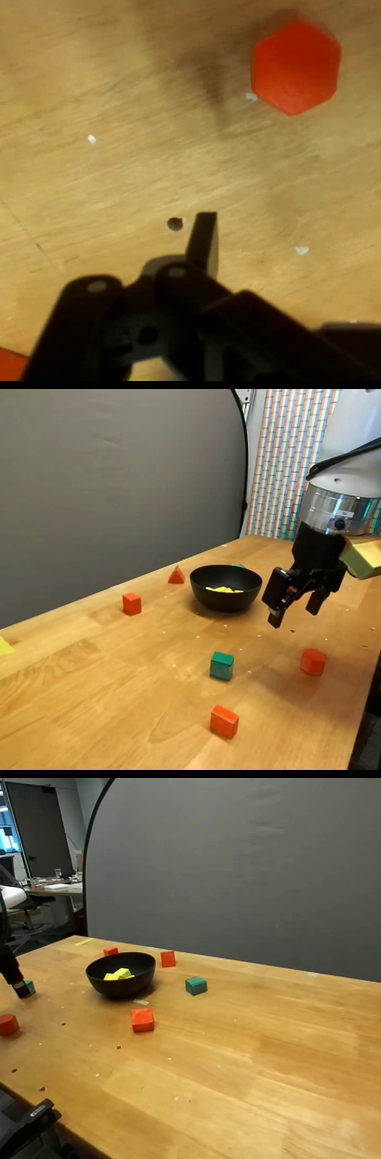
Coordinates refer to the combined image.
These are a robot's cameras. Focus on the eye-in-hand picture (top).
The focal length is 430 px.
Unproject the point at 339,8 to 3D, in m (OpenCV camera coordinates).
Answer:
(0.066, -0.081, 0.184)

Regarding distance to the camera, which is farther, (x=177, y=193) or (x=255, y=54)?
(x=177, y=193)

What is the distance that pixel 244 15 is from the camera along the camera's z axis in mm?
191

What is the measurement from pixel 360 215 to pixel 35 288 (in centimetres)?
20.4

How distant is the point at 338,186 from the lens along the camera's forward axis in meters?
0.229

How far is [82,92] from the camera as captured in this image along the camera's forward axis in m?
0.219

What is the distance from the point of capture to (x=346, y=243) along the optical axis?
0.247 metres

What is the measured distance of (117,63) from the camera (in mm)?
209

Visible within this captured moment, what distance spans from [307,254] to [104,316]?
0.589 ft

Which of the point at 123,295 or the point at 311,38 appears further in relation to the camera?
the point at 311,38

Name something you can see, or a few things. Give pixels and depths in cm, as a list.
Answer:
- red six-sided block (298, 66): 17.0 cm

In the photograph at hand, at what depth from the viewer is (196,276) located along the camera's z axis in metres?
0.113

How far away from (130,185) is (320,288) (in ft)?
0.441

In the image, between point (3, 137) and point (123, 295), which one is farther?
point (3, 137)

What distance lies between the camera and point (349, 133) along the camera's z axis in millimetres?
213

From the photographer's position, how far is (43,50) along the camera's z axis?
8.31 inches

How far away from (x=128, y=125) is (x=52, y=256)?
100 millimetres

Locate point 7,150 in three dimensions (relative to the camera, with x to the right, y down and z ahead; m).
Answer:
(-0.092, -0.021, 0.240)
